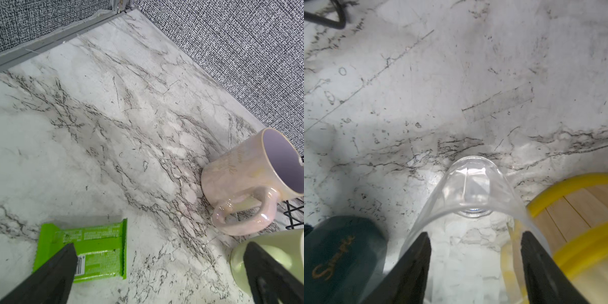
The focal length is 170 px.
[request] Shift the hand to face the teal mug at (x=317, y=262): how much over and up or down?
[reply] Roughly 98 mm to the left and 23 mm down.
